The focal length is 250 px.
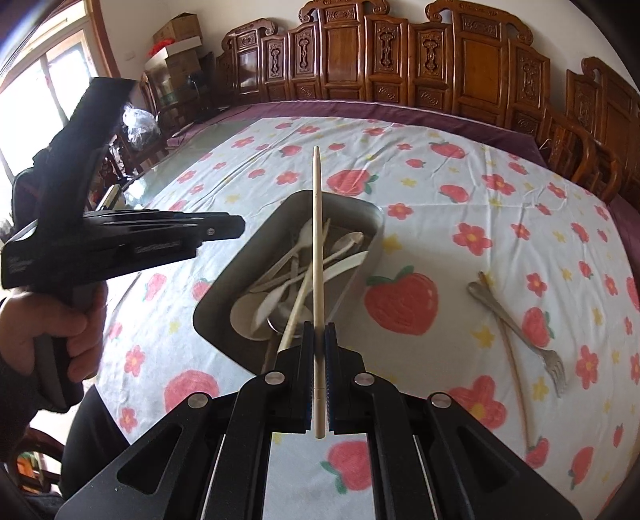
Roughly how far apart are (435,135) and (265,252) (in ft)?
1.602

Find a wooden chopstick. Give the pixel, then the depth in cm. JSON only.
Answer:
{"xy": [514, 368], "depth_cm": 17.3}

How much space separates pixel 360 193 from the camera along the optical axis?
0.362 meters

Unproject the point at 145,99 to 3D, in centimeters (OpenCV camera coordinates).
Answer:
(-138.6, -136.2, 123.9)

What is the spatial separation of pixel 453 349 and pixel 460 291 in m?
0.069

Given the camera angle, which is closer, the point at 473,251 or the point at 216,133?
the point at 473,251

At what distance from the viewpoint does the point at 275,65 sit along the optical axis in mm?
1123

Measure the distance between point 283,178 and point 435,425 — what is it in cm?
43.6

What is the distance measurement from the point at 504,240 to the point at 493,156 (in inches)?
11.04

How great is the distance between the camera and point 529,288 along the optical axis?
219 millimetres

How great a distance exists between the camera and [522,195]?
12.42 inches

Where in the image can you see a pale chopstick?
(316, 256)

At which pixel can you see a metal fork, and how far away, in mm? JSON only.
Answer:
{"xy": [495, 307], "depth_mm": 215}

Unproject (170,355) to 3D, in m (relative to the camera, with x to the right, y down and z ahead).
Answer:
(-0.176, 0.102, 0.242)

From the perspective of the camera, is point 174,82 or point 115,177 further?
point 174,82

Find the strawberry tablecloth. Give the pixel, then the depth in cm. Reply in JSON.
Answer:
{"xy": [500, 224], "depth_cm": 28.4}

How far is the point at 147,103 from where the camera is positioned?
1.256 meters

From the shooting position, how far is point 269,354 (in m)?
0.209

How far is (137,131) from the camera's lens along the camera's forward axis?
47.39 inches

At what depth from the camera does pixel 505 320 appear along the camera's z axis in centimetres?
20.4

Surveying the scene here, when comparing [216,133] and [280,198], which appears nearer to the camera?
[280,198]
